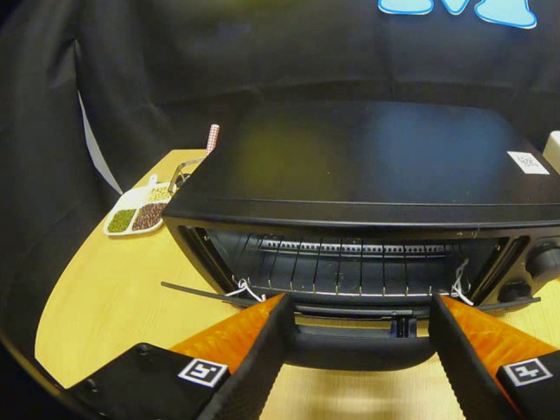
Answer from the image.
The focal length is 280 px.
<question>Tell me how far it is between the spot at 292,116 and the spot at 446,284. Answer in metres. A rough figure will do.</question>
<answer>Approximately 0.28 m.</answer>
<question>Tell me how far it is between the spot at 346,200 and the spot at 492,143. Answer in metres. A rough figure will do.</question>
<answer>Approximately 0.16 m.</answer>
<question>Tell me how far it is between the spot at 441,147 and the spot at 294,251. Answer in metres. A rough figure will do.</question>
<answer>Approximately 0.21 m.</answer>
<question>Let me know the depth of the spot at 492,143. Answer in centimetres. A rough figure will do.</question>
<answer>Roughly 19 cm.</answer>
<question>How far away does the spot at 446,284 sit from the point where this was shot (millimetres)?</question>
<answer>250 mm or so.</answer>
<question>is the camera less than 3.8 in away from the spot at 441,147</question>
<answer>No.</answer>
